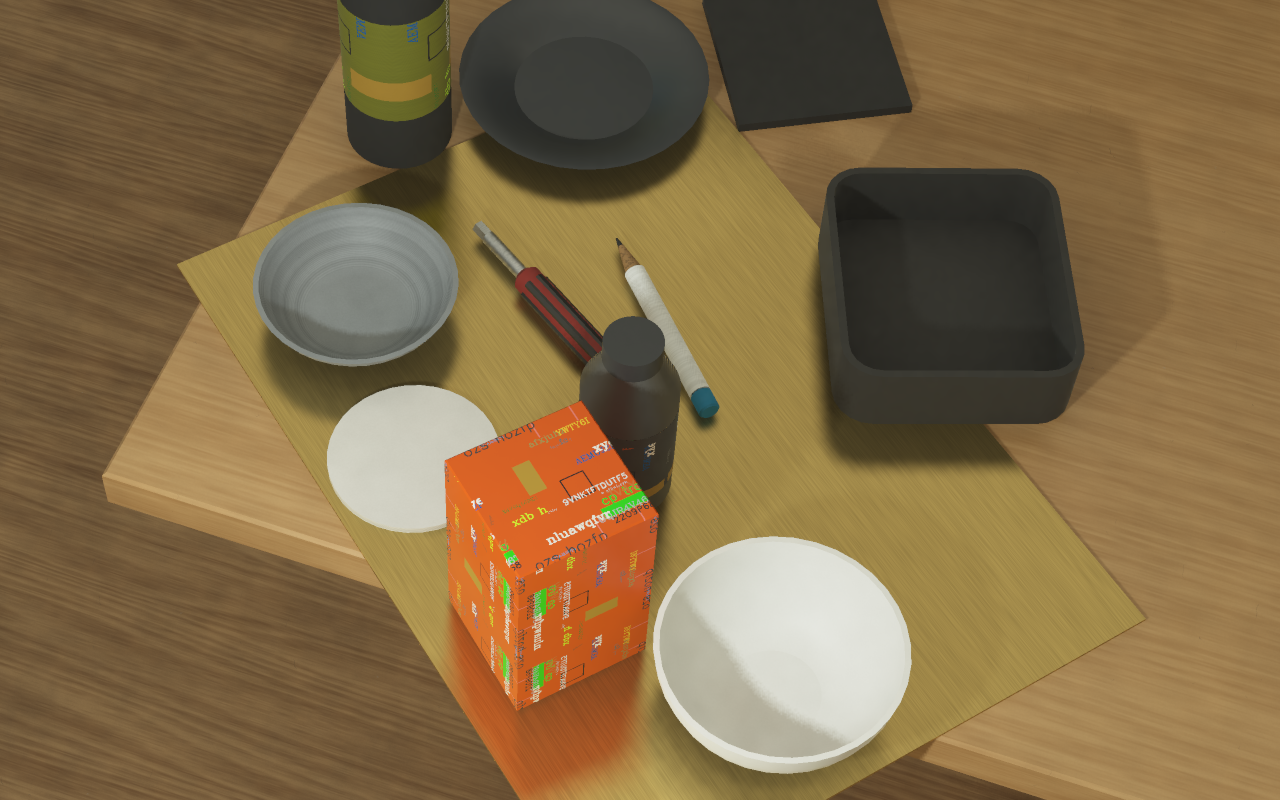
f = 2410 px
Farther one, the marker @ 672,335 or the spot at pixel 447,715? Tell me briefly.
The spot at pixel 447,715, I'd say.

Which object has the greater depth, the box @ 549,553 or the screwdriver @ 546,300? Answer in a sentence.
That would be the screwdriver.

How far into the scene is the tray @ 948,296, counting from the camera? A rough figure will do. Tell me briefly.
Roughly 1.3 meters.

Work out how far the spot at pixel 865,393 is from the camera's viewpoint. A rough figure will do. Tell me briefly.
Maybe 1.3 meters.

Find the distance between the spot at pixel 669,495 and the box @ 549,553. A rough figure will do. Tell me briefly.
Estimated: 0.2 meters.

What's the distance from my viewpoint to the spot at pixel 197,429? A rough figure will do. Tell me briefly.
Somewhere near 1.3 meters.

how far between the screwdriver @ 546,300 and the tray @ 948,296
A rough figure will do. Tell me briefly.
Estimated: 0.2 meters.

